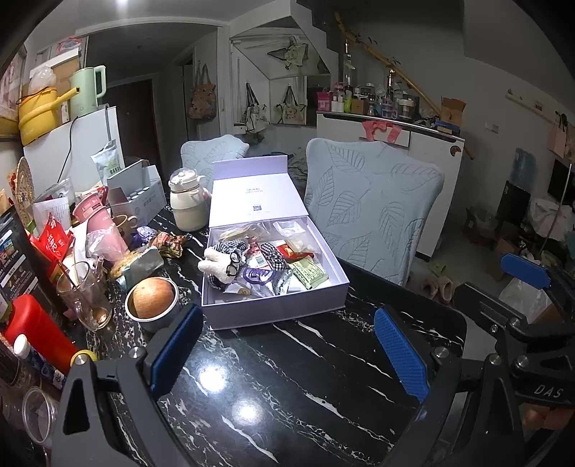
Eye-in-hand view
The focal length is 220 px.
How far does the surface at x=454, y=163 lie from the point of view of this shot?
[1] 67.0 cm
[2] 109.1 cm
Answer: [2]
Estimate the camera's range to the surface at x=124, y=166.
[1] 156.0 cm
[2] 605.9 cm
[3] 307.4 cm
[4] 79.2 cm
Answer: [4]
What distance separates the surface at x=253, y=303 from the camera?
[1] 18.7 cm
[2] 47.5 cm
[3] 11.7 cm
[4] 29.8 cm
Answer: [4]
From where this photo was taken, how far away is the surface at x=468, y=160?
[1] 166.6 cm
[2] 100.1 cm
Answer: [1]
